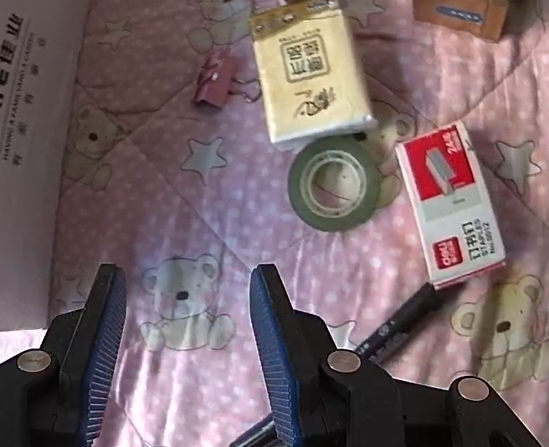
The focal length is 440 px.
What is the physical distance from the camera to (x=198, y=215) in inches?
10.03

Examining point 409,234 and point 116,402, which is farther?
point 116,402

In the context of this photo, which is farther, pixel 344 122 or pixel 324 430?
pixel 344 122

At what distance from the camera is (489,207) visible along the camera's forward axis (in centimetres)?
19.2

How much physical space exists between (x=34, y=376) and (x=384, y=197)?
0.621ft

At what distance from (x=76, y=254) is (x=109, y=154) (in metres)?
0.072

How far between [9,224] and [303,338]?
0.743ft

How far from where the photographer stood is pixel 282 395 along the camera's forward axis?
85 mm

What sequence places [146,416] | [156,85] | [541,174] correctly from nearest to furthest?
[541,174]
[146,416]
[156,85]

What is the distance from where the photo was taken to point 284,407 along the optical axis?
0.082m

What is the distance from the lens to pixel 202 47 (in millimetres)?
265

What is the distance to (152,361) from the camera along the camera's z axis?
0.253m

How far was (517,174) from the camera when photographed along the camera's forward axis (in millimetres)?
205

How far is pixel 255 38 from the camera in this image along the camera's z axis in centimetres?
22.5

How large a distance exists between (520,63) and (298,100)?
0.429ft

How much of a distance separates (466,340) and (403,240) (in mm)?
62

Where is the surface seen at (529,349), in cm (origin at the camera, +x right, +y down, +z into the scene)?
(13.3, 6.8, 19.5)

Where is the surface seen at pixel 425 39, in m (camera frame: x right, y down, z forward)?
(0.090, -0.099, 0.225)

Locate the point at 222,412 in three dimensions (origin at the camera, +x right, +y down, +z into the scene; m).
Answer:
(-0.025, 0.109, 0.238)

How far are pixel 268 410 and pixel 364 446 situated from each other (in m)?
0.179

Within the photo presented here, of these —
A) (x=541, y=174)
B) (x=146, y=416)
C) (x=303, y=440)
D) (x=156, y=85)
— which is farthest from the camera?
(x=156, y=85)

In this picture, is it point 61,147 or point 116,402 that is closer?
point 116,402

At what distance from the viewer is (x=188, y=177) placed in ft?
0.849
